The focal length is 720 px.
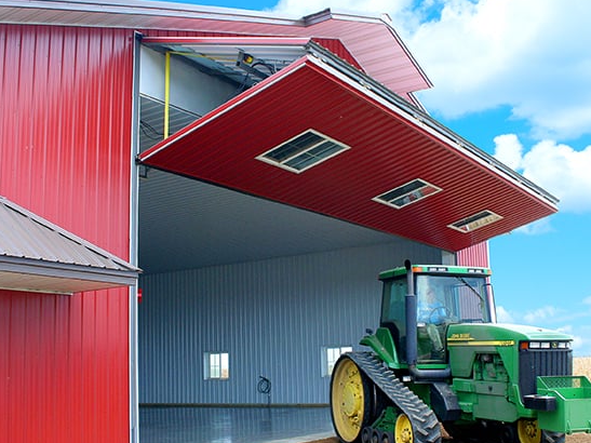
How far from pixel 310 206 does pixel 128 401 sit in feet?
18.4

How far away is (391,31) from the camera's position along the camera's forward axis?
14248 millimetres

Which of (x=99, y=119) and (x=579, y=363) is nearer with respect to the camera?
(x=99, y=119)

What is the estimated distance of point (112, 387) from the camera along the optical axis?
30.4 feet

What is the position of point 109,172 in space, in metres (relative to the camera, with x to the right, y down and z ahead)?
(-2.52, -0.67, 9.72)

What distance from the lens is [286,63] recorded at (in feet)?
37.7

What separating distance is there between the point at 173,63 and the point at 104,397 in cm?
520

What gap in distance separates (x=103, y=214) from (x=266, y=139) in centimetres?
254

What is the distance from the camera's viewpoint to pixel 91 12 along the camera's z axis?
9.41 meters

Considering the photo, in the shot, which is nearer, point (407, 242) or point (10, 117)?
point (10, 117)

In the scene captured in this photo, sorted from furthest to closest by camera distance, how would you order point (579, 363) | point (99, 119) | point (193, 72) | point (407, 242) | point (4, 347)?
point (579, 363) → point (407, 242) → point (193, 72) → point (99, 119) → point (4, 347)

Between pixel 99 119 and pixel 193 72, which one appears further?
pixel 193 72

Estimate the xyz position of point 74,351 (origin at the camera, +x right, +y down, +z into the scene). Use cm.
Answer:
(-277, 163, 888)

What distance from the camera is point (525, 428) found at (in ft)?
32.3

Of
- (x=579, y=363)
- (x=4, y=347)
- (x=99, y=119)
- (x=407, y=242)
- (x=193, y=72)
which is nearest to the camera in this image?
(x=4, y=347)

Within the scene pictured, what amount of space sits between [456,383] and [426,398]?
71 cm

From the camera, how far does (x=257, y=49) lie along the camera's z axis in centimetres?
1059

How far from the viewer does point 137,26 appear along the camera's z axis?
10380 millimetres

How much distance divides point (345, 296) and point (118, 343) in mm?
12358

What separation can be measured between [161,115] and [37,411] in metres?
5.11

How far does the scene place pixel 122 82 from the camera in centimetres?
1014

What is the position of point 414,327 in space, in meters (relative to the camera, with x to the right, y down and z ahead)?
(1.65, 1.48, 9.91)

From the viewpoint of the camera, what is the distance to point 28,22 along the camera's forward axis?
9.10 m
